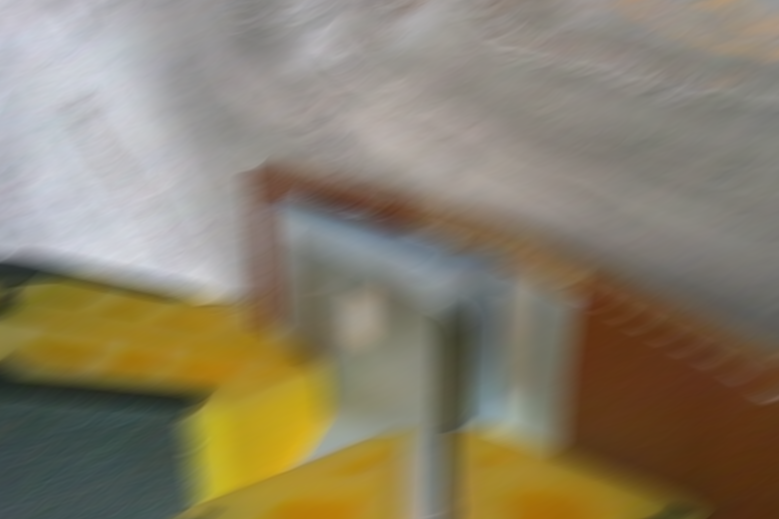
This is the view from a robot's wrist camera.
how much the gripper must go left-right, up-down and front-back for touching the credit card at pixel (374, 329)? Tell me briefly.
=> Should be 0.011 meters left, 0.013 meters up and 0.018 meters forward.
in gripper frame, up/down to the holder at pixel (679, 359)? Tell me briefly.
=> I'd say 0.030 meters up.
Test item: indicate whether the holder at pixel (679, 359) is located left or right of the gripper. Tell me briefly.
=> Hmm, right.
